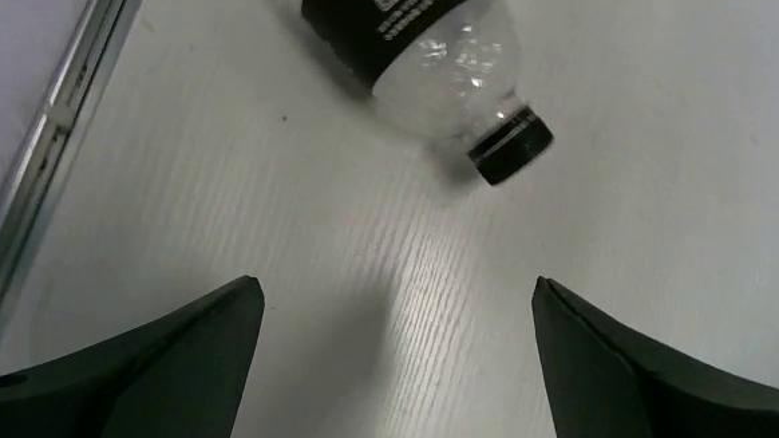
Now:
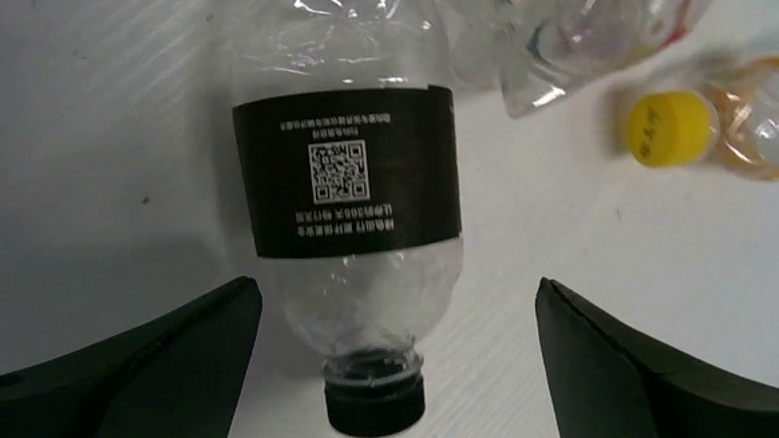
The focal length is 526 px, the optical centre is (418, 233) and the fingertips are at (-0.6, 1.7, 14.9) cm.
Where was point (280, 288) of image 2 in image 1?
[399, 96]
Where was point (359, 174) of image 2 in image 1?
out of view
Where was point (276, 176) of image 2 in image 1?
[352, 14]
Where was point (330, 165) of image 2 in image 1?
out of view
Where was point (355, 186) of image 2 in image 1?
out of view
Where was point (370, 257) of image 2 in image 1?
[443, 23]
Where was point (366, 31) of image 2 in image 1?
out of view
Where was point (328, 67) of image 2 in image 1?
out of view
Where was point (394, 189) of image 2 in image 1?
out of view
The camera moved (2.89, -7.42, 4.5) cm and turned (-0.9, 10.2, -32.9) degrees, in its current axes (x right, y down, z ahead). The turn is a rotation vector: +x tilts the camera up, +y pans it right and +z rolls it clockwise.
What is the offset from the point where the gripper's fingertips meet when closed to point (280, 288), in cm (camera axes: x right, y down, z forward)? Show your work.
Match in image 1: (399, 96)
Lens distortion: small
Corrected for the turn = (399, 96) rotated by (0.9, -10.2, 32.9) degrees = (390, 72)
Parallax in y = 72 - 288 = -216 px
Pixels from centre = 72 - 233 = -161 px
Depth = (focal length * move down - pixels from centre * move ahead) / parallax = (526 * (-7.42) - (-161) * 4.5) / (-216) = (-3902.92 - (-724.5)) / (-216) = -3178.42 / (-216) = 14.7 cm
Right of the camera = (x - centre x) * depth / focal length = (280 - 418) * 14.7 / 526 = -3.9 cm
Down from the camera = (y - centre y) * depth / focal length = (288 - 233) * 14.7 / 526 = 1.5 cm
From the fingertips = (right, down, depth) - fingertips = (-3.9, 1.5, 14.7) - (-0.6, 1.7, 14.9) = (-3.3, -0.2, -0.2) cm
Between the fingers? maybe
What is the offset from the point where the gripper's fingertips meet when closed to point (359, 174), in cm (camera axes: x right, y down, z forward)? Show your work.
Match in image 1: out of view, so can't triangulate
Depth by eye: about 13.3 cm
Right of the camera = (x - centre x) * depth / focal length = (359 - 418) * 13.3 / 526 = -1.5 cm
Down from the camera = (y - centre y) * depth / focal length = (174 - 233) * 13.3 / 526 = -1.5 cm
From the fingertips = (right, down, depth) - fingertips = (-1.5, -1.5, 13.3) - (-0.6, 1.7, 14.9) = (-0.9, -3.2, -1.6) cm
Between the fingers? no
